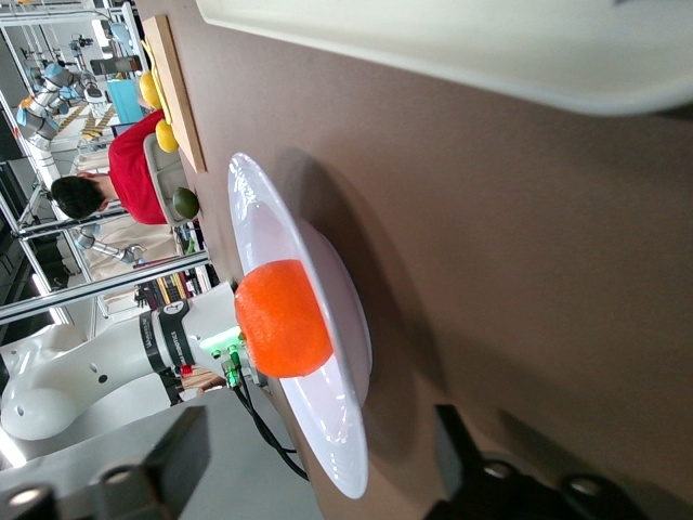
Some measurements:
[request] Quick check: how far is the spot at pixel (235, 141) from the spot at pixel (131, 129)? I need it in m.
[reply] 1.656
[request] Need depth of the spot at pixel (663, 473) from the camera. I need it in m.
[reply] 0.093
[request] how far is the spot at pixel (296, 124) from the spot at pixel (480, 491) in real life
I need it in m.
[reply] 0.208
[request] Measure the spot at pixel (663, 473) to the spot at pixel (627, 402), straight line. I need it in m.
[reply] 0.016
